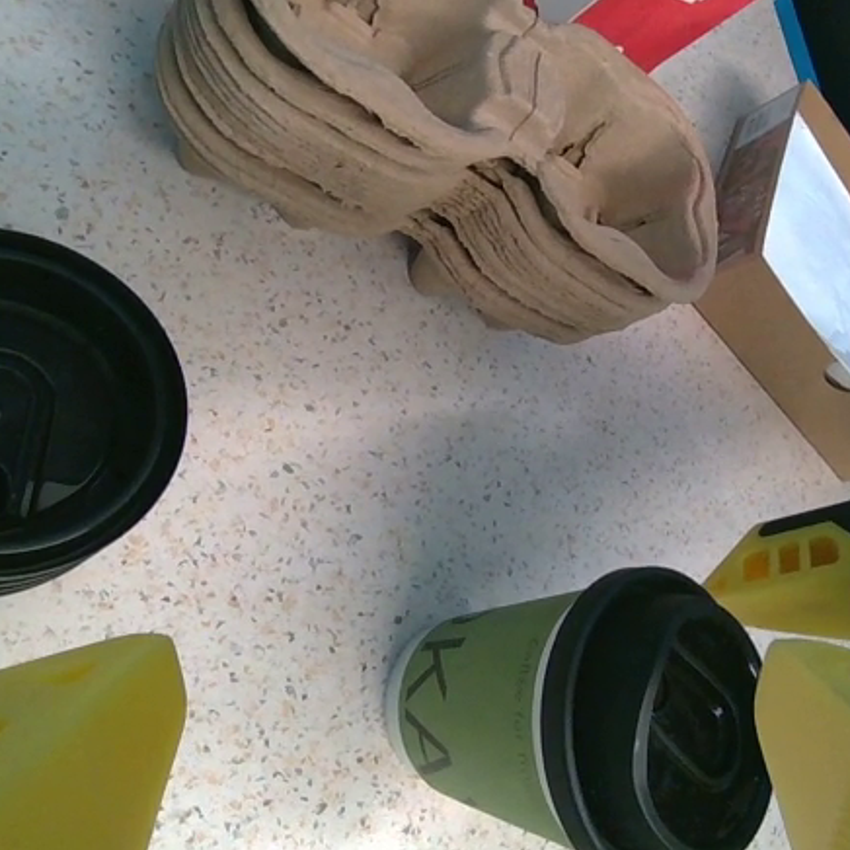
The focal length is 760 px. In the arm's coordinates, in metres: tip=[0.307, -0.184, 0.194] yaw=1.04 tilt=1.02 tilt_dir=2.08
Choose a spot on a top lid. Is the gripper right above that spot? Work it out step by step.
Top lid: pixel (10, 386)
Going straight down, the gripper lands at: (86, 672)
Error right in the image ≈ -0.040 m
Error up in the image ≈ 0.070 m
Image right, in the arm's axes = (cos(yaw), sin(yaw)) = (cos(1.04), sin(1.04)) = (0.506, 0.862)
Image up, in the arm's axes = (-sin(yaw), cos(yaw)) = (-0.862, 0.506)
Move = error right * image right + error up * image up = -0.040 * (0.506, 0.862) + 0.070 * (-0.862, 0.506) = (-0.081, 0.001) m
Target = tip + move = (0.307, -0.184) + (-0.081, 0.001) = (0.226, -0.183) m
Length of the move = sqrt((-0.081)^2 + 0.001^2) = 0.081 m
Lined up (within 0.02 m)? 0.081 >= 0.02, so no
